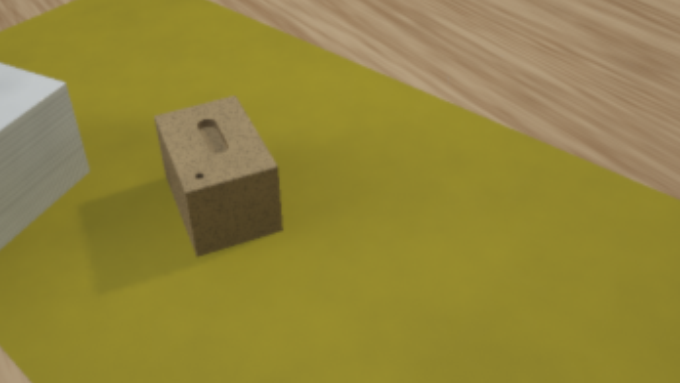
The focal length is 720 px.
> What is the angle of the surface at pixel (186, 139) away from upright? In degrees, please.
89
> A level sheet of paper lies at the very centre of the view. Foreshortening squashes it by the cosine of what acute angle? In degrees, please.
48
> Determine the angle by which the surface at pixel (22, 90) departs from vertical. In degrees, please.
90
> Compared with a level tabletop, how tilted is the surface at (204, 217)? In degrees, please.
90
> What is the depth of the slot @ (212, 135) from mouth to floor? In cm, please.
0.5
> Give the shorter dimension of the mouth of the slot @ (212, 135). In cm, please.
1.1
